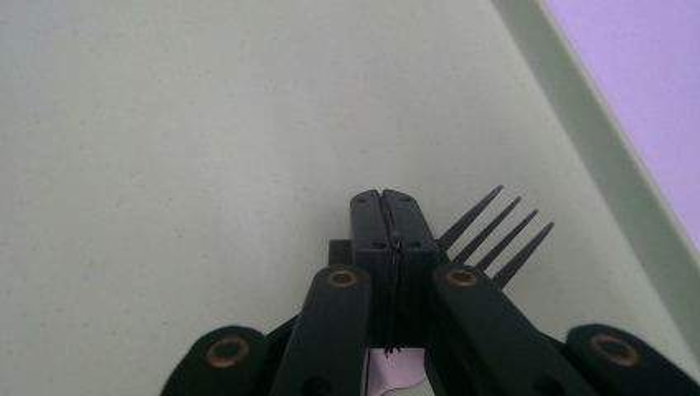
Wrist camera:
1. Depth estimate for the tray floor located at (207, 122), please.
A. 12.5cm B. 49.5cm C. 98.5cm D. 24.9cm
A
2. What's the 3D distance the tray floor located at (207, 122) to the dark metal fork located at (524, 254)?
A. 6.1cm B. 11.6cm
B
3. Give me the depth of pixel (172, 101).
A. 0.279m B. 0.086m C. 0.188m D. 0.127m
D
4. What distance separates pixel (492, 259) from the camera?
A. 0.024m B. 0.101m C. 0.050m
B
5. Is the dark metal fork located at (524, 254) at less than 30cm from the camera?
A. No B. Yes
B
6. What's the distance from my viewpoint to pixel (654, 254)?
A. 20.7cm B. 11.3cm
B
